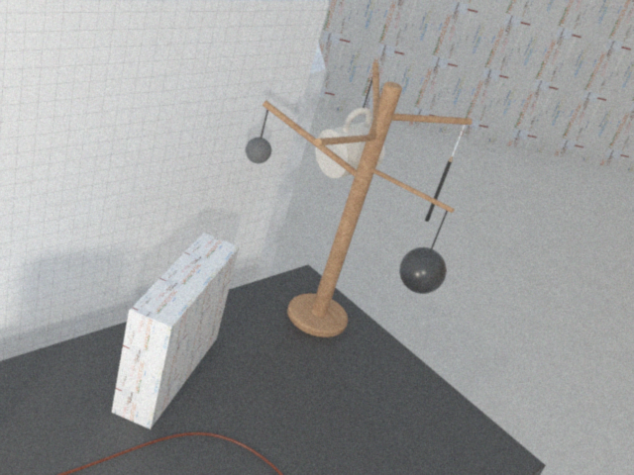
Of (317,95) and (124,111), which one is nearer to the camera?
(124,111)

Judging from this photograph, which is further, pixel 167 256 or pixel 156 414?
pixel 167 256

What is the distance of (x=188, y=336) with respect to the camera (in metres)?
1.02

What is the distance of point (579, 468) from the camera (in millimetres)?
2193

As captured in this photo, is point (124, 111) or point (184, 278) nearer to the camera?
point (184, 278)

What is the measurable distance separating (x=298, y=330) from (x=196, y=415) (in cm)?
26.3

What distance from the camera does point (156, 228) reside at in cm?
129.7

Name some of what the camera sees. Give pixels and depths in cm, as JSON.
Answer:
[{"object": "ball", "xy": [258, 149], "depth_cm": 116.1}]

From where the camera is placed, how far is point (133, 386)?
985mm

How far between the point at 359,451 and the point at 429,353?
1.42 m

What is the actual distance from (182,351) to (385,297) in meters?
1.69

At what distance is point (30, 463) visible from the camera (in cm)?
92.1

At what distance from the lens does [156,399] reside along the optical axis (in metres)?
0.98

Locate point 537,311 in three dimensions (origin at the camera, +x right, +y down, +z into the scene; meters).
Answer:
(0.796, 0.267, 2.835)

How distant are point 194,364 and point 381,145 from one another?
0.41 m

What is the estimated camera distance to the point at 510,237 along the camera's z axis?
327.2 cm

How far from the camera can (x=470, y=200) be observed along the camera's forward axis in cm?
346.7

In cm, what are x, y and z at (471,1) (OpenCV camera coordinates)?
(72.5, -111.2, 369.5)
